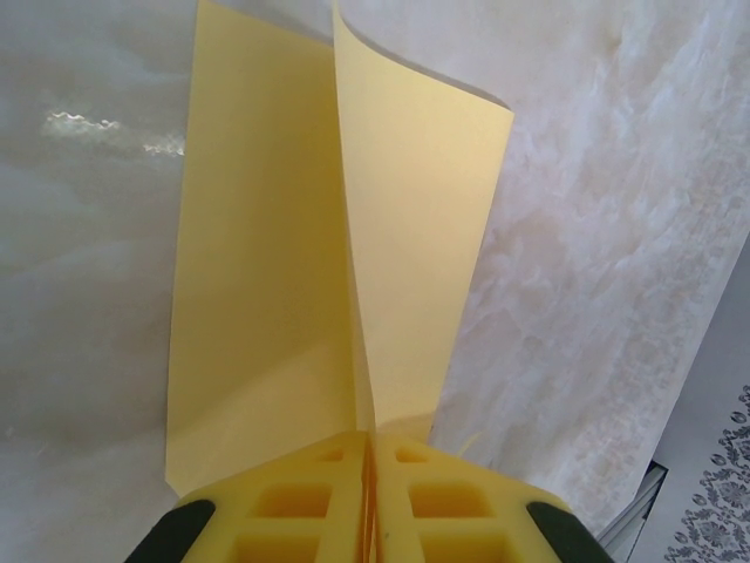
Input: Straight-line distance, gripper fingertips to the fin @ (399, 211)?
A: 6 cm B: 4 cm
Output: A
